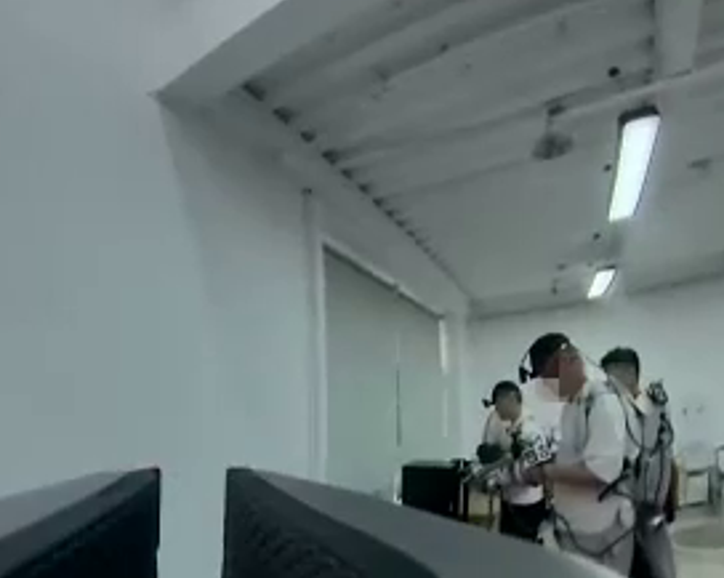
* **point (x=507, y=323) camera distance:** 4865 mm.
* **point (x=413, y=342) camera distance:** 3973 mm.
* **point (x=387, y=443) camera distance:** 3130 mm.
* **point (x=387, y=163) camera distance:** 2443 mm.
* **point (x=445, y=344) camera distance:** 4832 mm.
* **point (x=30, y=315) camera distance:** 776 mm.
